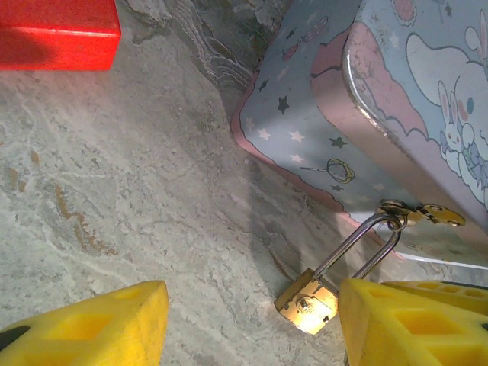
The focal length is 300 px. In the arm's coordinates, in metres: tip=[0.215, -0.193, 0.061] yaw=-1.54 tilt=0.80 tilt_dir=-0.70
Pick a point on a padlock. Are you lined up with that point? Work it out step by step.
Padlock: at (309, 304)
Where the gripper would land if it went straight down: (190, 272)
Gap right in the picture ≈ 0.053 m
Gap up in the picture ≈ -0.018 m
Picture right, in the arm's axes = (cos(yaw), sin(yaw)) = (cos(-1.54), sin(-1.54)) = (0.031, -1.000)
Picture up, in the arm's axes = (-sin(yaw), cos(yaw)) = (1.000, 0.031)
Move = gap right × picture right + gap up × picture up = 0.053 × (0.031, -1.000) + (-0.018) × (1.000, 0.031) = (-0.016, -0.054) m
Goal = tip + move = (0.215, -0.193) + (-0.016, -0.054) = (0.199, -0.247) m
Distance to move = √((-0.016)² + (-0.054)²) = 0.056 m
Lined up (within 0.02 m)? 0.056 ≥ 0.02, so no
